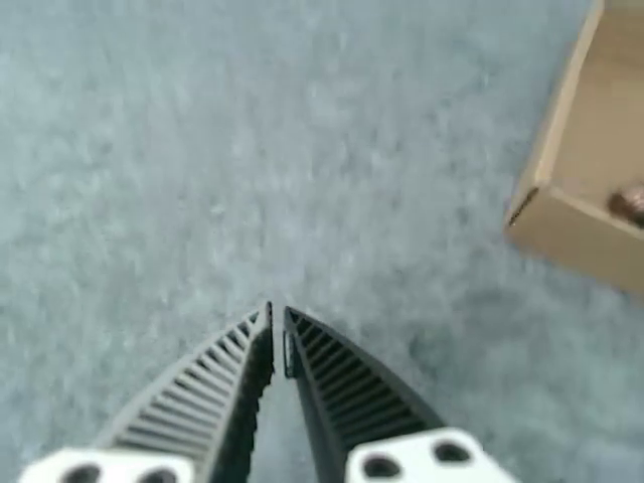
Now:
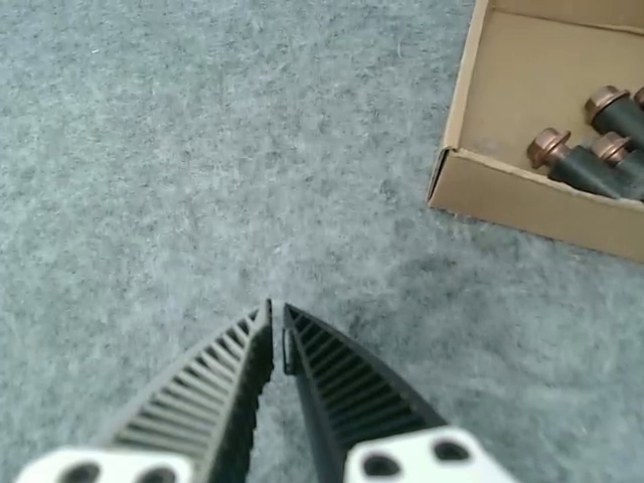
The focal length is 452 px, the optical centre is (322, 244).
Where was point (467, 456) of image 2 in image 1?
on the gripper
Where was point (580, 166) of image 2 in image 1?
out of view
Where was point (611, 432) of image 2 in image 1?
out of view
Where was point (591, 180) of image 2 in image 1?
out of view
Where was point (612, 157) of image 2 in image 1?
out of view
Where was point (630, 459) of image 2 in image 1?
out of view
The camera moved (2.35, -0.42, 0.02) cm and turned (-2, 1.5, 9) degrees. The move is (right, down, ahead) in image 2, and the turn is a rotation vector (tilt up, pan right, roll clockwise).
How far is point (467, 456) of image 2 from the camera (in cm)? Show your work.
In image 1: it moves with the camera, so can't triangulate
Depth by eye ≈ 7.8 cm
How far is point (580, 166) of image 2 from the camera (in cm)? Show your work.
In image 1: out of view, so can't triangulate
Depth by eye ≈ 18.5 cm
